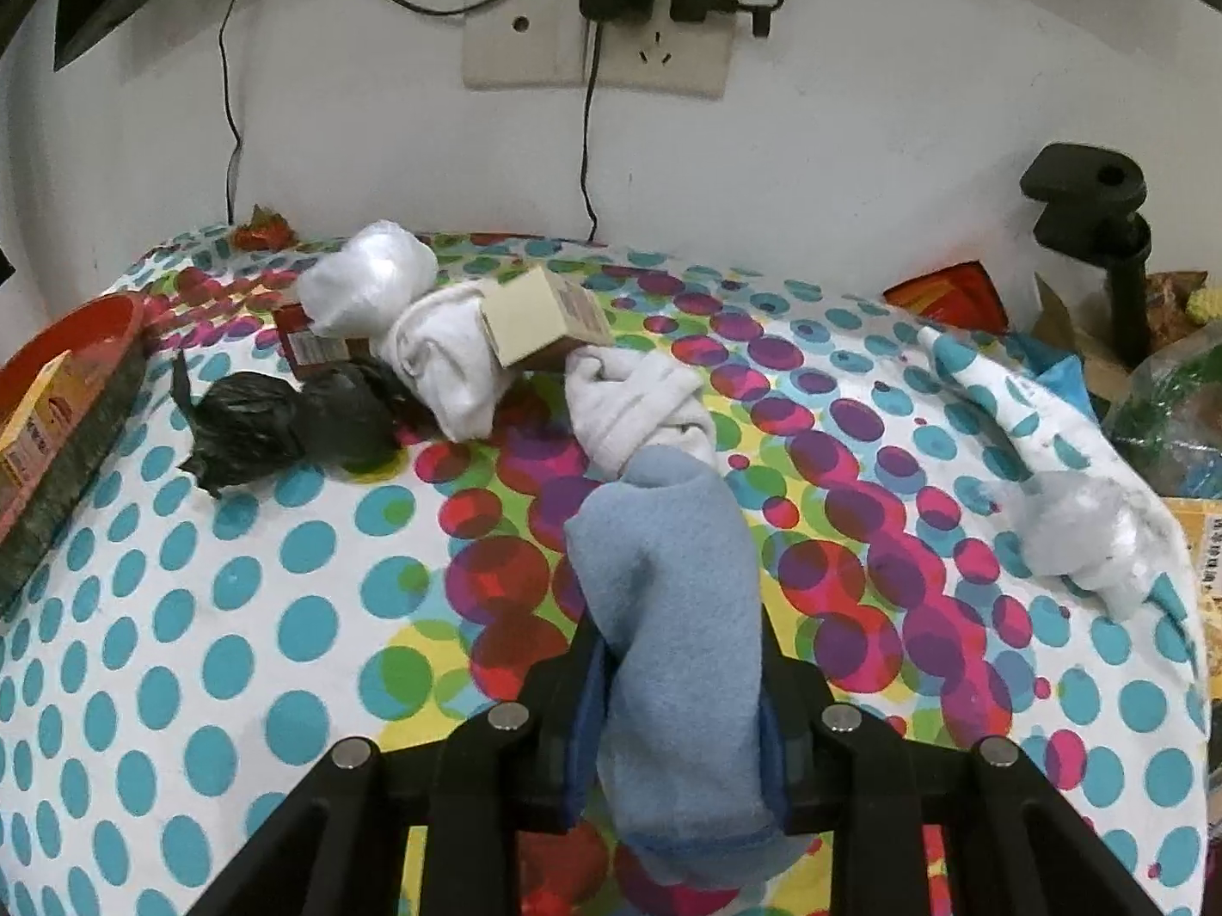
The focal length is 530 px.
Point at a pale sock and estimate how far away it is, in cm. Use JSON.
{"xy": [640, 405], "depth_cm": 18.1}
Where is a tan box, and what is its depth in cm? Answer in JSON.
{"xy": [544, 315], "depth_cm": 17.5}
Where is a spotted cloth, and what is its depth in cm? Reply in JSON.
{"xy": [251, 654], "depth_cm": 12.6}
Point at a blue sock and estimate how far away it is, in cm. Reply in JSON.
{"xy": [672, 603], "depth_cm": 9.4}
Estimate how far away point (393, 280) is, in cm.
18.3
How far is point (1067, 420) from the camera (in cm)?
20.7
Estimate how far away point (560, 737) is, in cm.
7.6
